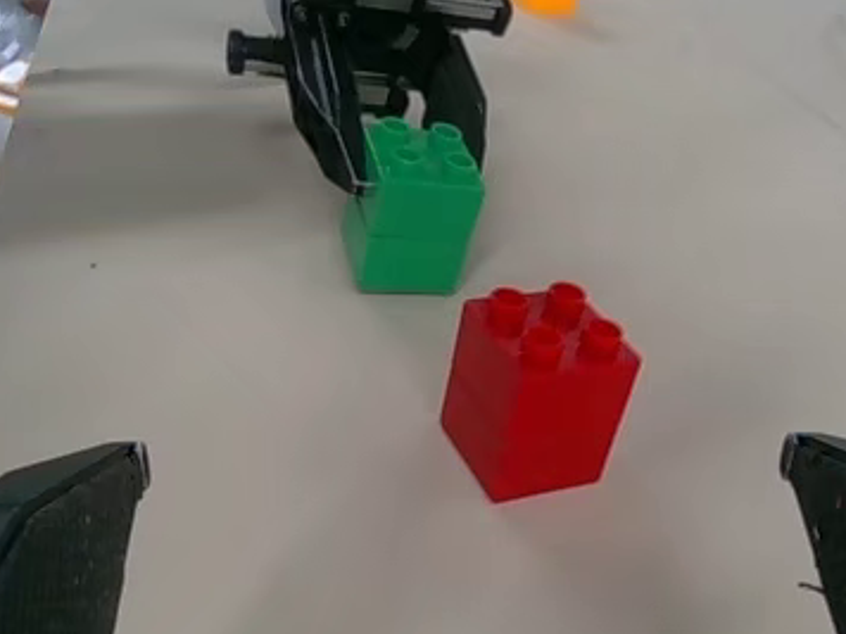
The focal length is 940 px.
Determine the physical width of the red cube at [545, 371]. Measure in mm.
Looks like 41 mm.

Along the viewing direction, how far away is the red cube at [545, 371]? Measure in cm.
Its depth is about 19.9 cm.

